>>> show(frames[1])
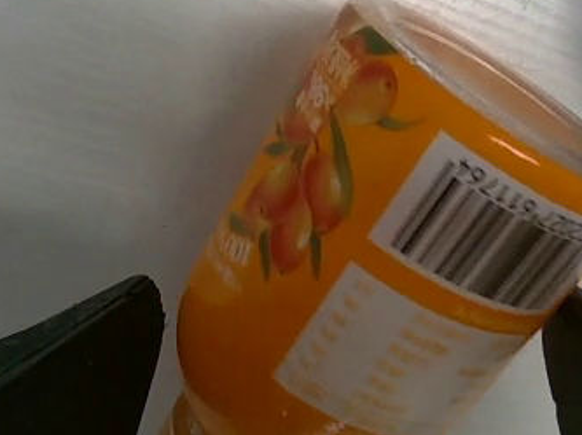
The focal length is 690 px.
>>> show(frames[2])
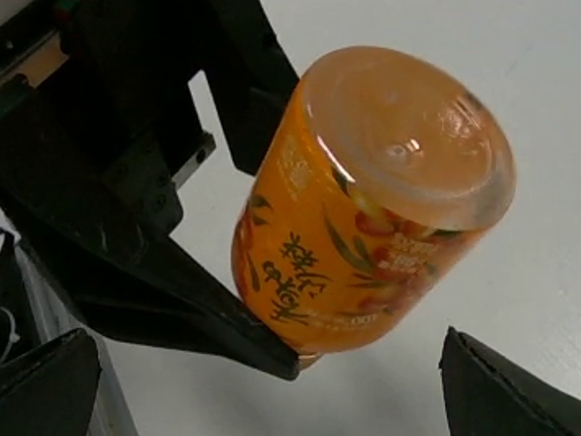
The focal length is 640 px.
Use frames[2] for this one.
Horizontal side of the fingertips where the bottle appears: right
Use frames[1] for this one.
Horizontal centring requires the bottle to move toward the left.
